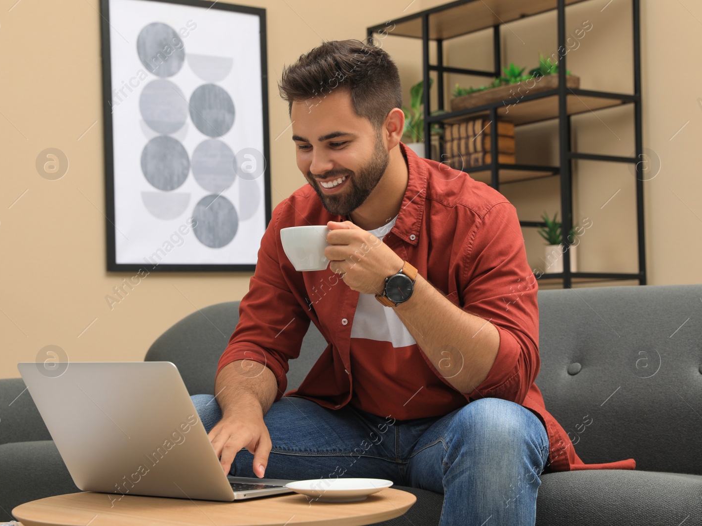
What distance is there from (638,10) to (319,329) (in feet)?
6.63

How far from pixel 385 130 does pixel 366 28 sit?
7.85 feet

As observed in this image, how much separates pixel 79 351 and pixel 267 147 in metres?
1.16

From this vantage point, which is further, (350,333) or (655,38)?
(655,38)

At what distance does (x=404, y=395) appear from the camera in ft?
4.98

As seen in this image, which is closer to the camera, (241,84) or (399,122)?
(399,122)

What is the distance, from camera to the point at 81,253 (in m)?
3.14

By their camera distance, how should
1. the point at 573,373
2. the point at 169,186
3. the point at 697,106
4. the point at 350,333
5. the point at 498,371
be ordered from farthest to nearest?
1. the point at 169,186
2. the point at 697,106
3. the point at 573,373
4. the point at 350,333
5. the point at 498,371

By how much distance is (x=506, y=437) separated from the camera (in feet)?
3.83

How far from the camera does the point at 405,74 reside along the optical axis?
3958 mm

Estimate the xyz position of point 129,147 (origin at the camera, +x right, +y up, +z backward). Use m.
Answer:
(-0.88, 0.46, -3.25)

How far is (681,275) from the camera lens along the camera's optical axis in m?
2.84

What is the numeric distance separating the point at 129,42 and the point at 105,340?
1.20 metres

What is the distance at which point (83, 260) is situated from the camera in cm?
314

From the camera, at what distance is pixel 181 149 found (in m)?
3.35

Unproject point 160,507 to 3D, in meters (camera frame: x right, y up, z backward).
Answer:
(-0.25, -0.32, -1.08)

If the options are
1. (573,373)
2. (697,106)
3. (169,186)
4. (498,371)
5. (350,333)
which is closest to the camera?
(498,371)

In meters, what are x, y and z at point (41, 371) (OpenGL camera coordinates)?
(-0.42, -0.15, -1.11)

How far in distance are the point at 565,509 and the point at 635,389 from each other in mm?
495

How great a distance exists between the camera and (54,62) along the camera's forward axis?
10.3ft

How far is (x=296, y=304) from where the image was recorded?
170 centimetres

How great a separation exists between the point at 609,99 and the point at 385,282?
2037 millimetres
